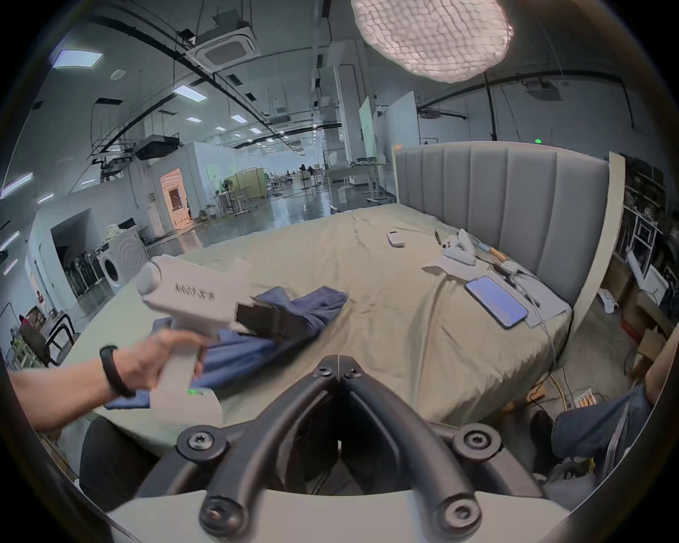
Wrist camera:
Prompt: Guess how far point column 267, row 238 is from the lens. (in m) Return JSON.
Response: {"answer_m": 0.992}

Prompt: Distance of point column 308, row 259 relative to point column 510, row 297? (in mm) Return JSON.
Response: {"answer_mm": 614}

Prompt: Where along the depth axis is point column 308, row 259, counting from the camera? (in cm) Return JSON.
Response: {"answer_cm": 68.8}

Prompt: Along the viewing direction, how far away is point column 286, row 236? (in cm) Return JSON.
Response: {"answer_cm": 96.1}

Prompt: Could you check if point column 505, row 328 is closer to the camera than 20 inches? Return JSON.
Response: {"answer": true}

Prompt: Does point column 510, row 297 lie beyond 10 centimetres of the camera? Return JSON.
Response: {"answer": true}

